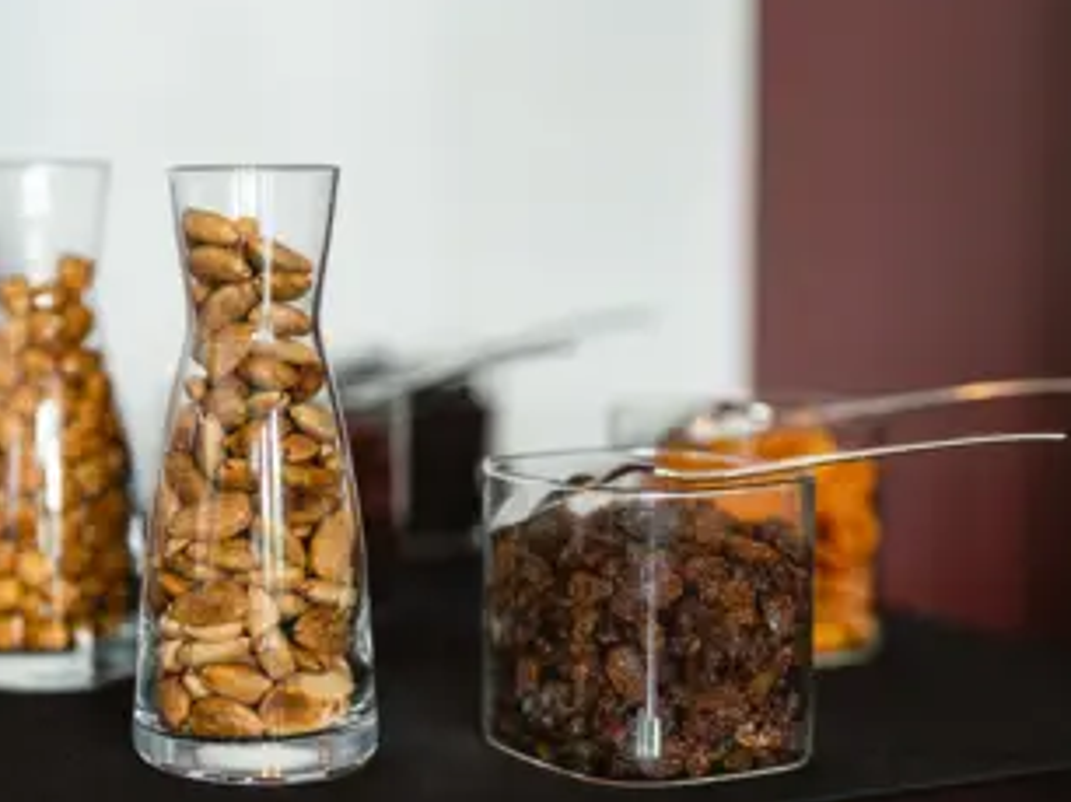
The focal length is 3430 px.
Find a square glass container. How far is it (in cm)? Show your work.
Position in the image: (645, 618)
Edge pixels: (484, 492), (810, 744)
Size in pixels = sqrt((810 - 484)^2 + (744 - 492)^2) = 412 px
Actual size: about 11.8 cm
Depth = focal length * actual size / size in pixels = 3430 * 11.8 / 412 = 98.2 cm
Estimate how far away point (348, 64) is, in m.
1.405
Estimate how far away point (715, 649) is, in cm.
97.5
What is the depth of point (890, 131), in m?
1.425
